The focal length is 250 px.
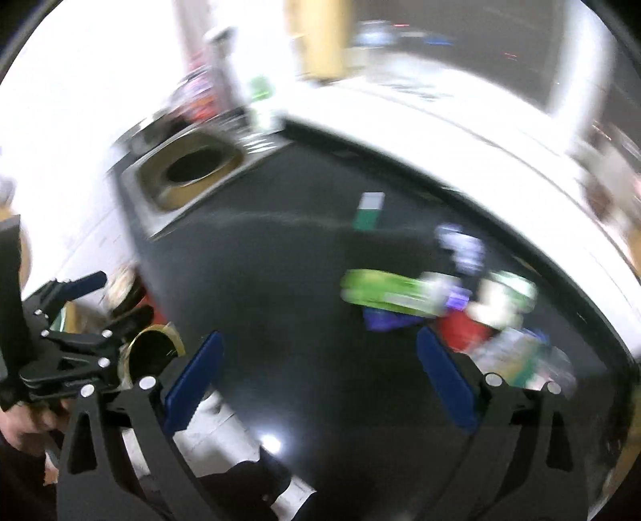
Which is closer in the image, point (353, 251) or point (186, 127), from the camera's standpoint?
point (353, 251)

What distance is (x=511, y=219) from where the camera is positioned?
1.154 ft

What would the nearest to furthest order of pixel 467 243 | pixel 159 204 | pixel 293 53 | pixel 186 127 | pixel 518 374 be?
1. pixel 518 374
2. pixel 467 243
3. pixel 293 53
4. pixel 159 204
5. pixel 186 127

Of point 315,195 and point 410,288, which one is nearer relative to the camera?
point 410,288

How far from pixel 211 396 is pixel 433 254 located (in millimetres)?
844

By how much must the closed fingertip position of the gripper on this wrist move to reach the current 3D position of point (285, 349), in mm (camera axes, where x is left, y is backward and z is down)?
(51, -190, 81)

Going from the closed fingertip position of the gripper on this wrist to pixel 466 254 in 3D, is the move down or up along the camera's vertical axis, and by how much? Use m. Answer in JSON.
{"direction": "up", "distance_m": 0.050}

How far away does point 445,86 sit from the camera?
0.340 m

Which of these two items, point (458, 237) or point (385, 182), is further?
point (385, 182)

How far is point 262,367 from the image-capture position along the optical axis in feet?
1.003

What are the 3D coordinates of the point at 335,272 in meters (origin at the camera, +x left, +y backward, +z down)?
(-0.020, -0.380, 0.014)

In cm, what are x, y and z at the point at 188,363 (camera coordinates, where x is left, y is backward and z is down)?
(5.3, -8.1, 3.9)

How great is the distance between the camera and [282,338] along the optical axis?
0.327 meters

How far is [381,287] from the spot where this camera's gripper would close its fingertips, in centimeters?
19.3

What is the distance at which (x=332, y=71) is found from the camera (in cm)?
40.6

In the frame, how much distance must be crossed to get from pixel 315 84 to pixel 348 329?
0.525 m

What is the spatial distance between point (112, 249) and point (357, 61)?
4.271 ft

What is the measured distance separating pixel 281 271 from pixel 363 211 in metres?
0.189

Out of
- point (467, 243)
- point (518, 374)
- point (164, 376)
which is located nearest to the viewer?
point (164, 376)

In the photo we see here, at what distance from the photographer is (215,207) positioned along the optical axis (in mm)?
480

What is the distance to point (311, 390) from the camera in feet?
0.944

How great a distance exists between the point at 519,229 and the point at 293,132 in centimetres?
61.0

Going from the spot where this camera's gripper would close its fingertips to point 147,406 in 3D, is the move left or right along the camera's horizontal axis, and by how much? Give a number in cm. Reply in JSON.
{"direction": "left", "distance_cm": 5.7}

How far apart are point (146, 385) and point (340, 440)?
0.271 metres

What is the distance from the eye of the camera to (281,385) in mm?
292

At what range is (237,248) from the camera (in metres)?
0.415

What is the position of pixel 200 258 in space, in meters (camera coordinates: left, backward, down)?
(0.221, -0.409, -0.009)
